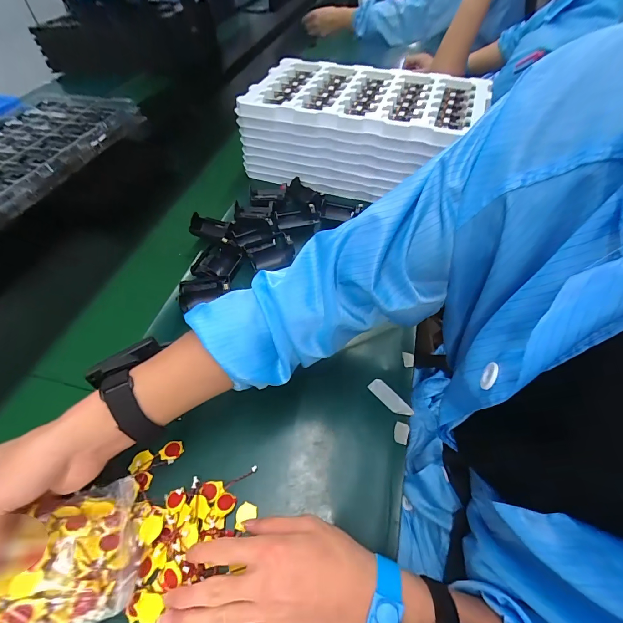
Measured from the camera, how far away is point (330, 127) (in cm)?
55.9

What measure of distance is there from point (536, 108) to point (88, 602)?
0.457 metres

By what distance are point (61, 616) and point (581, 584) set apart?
13.98 inches

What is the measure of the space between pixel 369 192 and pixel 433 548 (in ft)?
1.877

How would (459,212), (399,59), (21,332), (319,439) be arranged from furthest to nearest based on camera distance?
(399,59), (21,332), (319,439), (459,212)

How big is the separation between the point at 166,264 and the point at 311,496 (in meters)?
0.463

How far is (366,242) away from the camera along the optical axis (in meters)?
0.269

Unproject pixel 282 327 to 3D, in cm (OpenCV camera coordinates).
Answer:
(-2.8, 1.5, 31.9)

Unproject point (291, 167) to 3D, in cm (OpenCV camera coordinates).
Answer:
(-3.9, -28.2, 65.8)

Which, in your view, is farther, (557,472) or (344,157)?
(344,157)

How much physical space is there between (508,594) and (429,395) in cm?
24.3

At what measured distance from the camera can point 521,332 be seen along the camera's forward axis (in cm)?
22.2

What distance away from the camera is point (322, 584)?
0.262m

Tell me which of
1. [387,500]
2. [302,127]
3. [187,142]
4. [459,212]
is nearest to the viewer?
[459,212]

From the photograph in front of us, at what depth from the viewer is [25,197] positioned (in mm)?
632

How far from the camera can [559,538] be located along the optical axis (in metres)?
0.227

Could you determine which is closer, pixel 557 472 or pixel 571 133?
pixel 571 133

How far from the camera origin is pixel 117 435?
11.42 inches

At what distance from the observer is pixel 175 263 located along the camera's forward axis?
60.6 centimetres

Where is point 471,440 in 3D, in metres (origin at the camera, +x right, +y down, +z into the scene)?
(0.189, 0.153, 0.397)

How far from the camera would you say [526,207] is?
8.06 inches

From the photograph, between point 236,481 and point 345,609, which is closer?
point 345,609

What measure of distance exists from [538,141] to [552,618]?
0.313 m
